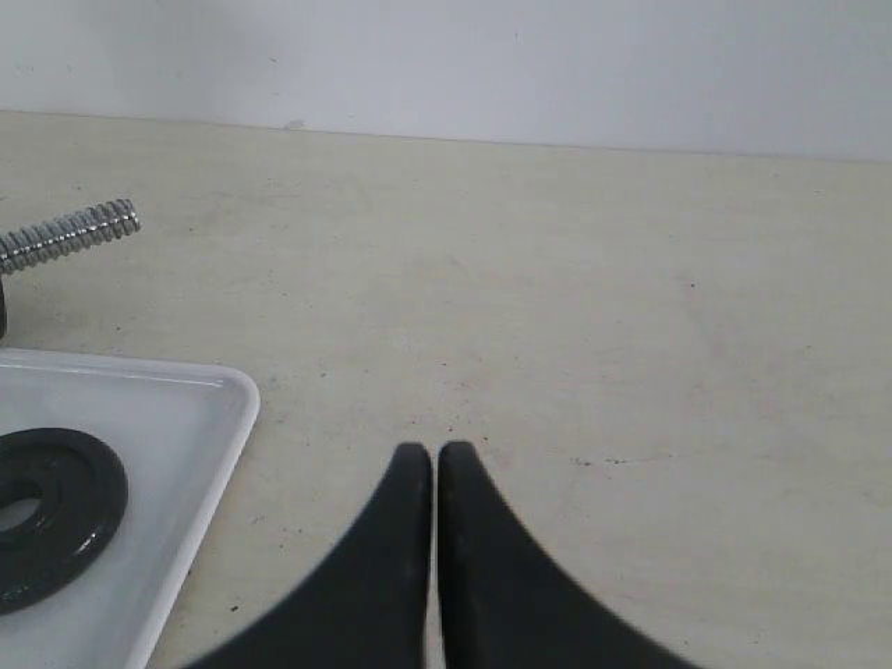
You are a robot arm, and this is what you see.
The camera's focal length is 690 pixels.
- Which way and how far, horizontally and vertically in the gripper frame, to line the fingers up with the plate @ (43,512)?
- left by 17.0 cm; down by 11.6 cm
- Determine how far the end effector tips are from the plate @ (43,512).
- 25.4 cm
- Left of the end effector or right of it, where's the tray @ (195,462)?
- left
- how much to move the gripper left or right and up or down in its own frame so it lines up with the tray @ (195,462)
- left by 12.0 cm; down by 12.1 cm
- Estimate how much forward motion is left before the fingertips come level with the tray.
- 19.4 cm
